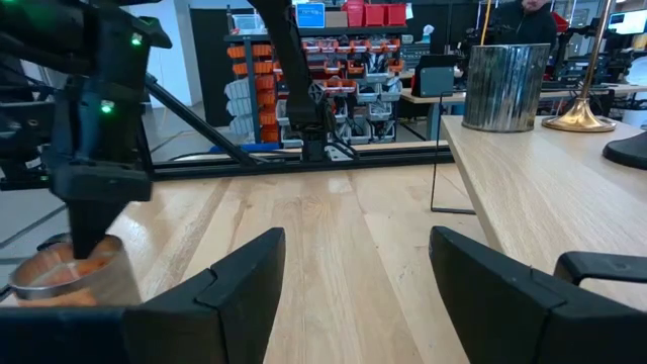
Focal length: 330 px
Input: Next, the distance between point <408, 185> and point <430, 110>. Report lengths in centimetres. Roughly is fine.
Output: 207 cm
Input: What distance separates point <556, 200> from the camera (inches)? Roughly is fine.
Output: 8 in
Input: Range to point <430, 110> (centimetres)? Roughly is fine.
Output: 248 cm
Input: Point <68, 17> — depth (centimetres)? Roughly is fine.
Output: 22 cm
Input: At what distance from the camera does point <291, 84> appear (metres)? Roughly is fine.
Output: 0.59 m
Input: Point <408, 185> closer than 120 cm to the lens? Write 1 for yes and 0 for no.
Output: 1
